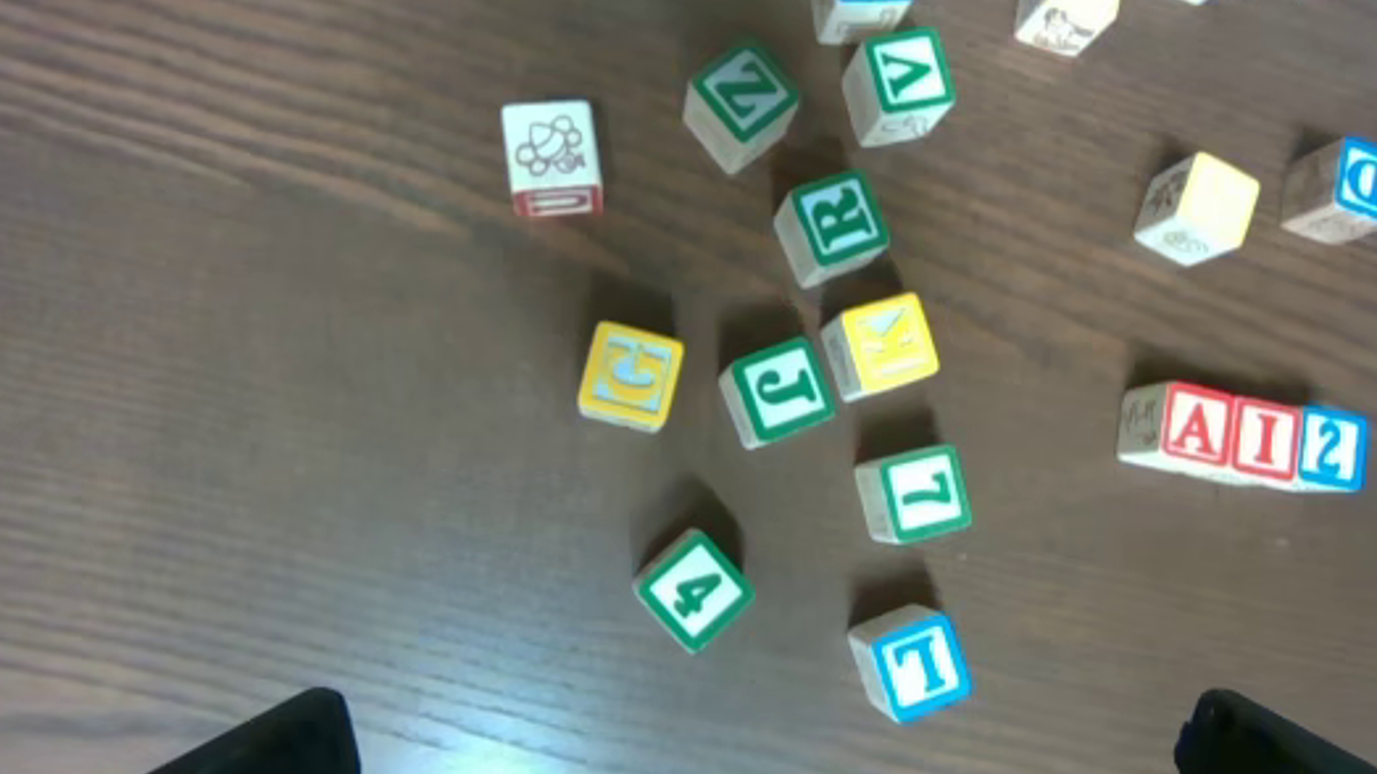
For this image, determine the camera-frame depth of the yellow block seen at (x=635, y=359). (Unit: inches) 11.3 in or so.
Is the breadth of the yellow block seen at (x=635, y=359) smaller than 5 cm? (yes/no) yes
